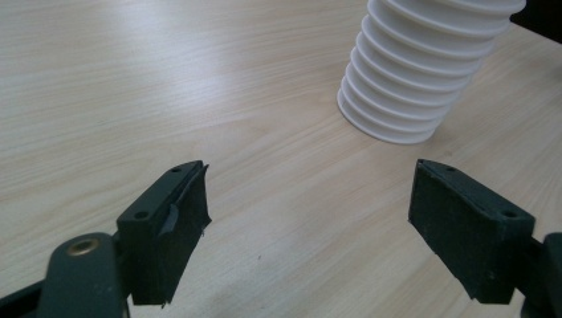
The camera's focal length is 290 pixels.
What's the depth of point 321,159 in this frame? 8.1 inches from the camera.
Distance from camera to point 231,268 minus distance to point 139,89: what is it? Approximately -3.2 inches.
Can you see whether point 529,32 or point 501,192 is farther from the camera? Point 529,32 is farther.
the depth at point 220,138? Roughly 8.1 inches.
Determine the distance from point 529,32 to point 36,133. Approximately 25.2 inches.
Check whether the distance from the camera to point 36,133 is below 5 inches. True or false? False
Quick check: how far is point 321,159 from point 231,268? approx 3.9 inches
